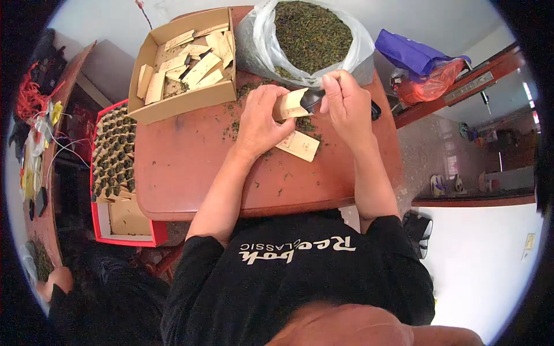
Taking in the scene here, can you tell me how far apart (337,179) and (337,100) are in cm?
22.0

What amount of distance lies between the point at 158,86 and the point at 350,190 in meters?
0.574

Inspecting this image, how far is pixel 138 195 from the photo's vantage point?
0.361 m

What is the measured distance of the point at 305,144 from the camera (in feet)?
1.276

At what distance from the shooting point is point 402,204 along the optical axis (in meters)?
1.303

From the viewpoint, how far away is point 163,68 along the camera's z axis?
0.372 metres

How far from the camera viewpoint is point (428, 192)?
1.339 m

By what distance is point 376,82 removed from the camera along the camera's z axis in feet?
1.508

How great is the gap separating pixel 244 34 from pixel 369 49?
0.995 feet

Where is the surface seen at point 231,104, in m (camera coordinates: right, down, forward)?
(-0.109, -0.159, 0.390)

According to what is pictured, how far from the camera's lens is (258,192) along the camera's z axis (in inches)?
15.07

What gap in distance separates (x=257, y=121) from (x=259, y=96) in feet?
0.161

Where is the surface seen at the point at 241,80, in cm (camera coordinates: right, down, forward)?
(-9.1, -23.1, 40.1)

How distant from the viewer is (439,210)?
111.1 cm

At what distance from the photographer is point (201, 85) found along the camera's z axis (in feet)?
1.236

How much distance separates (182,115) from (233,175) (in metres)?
0.221

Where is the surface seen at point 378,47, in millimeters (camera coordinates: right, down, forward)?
(373, -457, 450)

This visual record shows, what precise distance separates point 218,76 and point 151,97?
19.8 centimetres
